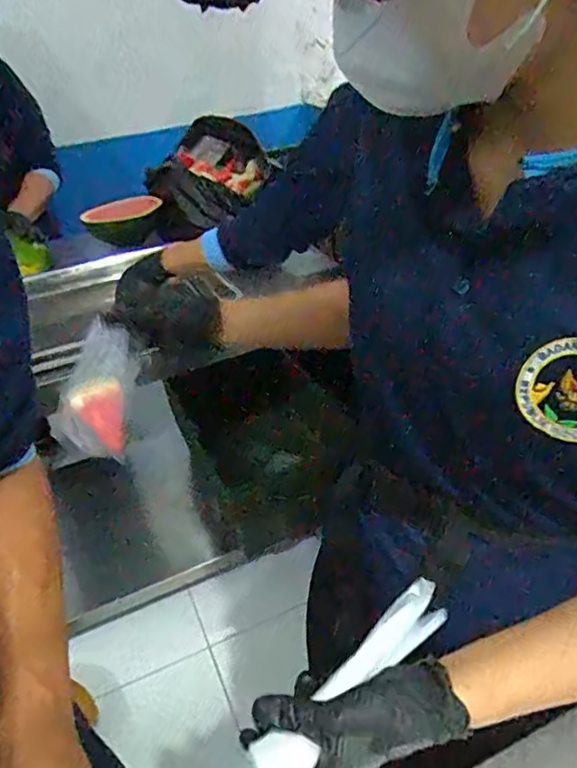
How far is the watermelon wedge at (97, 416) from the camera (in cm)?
70.2
